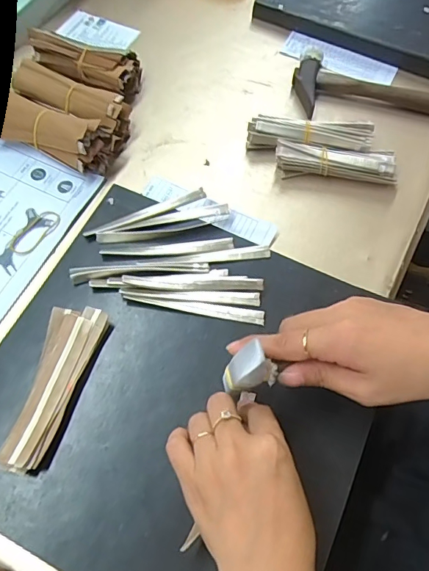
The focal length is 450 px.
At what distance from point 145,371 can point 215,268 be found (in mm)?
109

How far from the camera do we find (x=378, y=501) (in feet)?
1.31

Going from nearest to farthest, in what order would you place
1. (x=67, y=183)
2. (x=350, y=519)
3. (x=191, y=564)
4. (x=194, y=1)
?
(x=191, y=564) < (x=350, y=519) < (x=67, y=183) < (x=194, y=1)

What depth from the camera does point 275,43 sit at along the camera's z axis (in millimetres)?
580

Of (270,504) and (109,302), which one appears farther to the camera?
(109,302)

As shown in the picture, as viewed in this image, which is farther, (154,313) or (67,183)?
(67,183)

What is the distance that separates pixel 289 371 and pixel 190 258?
0.15 m

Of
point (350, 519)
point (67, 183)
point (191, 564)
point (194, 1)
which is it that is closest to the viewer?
point (191, 564)

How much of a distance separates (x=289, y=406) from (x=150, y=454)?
0.11 meters

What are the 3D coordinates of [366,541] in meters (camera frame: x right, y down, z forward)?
(0.128, 0.216, 0.383)

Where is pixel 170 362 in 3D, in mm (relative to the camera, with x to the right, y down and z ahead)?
(-36, 65, 377)

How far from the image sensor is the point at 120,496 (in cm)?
33.3

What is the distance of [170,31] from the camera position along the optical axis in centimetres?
58.0

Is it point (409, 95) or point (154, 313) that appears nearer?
point (154, 313)

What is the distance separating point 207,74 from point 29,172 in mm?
240

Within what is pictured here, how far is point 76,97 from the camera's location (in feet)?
1.58

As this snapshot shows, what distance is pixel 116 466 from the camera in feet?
1.12

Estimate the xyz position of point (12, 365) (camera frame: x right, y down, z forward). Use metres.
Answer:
(-0.168, 0.067, 0.376)

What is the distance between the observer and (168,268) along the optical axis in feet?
1.34

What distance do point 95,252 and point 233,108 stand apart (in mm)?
254

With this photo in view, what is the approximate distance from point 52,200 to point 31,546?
0.31 meters

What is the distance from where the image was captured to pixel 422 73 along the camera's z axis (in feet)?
1.82

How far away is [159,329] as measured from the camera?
0.39m
